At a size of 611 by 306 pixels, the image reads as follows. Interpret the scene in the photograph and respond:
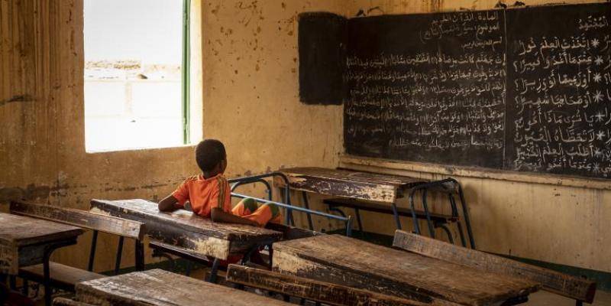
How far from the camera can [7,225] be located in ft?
12.3

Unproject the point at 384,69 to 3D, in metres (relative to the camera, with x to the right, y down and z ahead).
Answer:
(0.69, -0.73, 6.59)

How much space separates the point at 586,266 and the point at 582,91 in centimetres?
128

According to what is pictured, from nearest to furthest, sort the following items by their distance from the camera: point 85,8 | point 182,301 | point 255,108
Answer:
point 182,301
point 85,8
point 255,108

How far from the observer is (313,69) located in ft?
21.9

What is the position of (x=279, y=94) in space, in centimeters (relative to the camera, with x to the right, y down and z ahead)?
(-22, -50, 644)

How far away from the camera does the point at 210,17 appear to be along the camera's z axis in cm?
577

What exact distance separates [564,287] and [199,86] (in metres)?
3.46

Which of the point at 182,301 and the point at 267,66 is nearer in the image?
the point at 182,301

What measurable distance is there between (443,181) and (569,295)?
2961 mm

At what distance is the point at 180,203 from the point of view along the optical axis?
4.44 meters

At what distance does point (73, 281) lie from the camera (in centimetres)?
380

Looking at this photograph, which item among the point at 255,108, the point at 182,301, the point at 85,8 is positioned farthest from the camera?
the point at 255,108

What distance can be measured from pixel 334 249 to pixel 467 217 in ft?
8.94

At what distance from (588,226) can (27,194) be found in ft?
12.8

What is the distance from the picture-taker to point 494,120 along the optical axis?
5.95 meters

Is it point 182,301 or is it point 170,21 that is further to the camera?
point 170,21

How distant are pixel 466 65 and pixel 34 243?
381 centimetres

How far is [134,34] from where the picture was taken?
549 cm

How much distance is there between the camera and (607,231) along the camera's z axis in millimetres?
5449

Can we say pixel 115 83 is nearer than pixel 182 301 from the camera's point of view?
No

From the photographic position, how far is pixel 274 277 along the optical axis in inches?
107

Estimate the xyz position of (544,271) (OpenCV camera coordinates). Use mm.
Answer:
(978, 487, 3102)
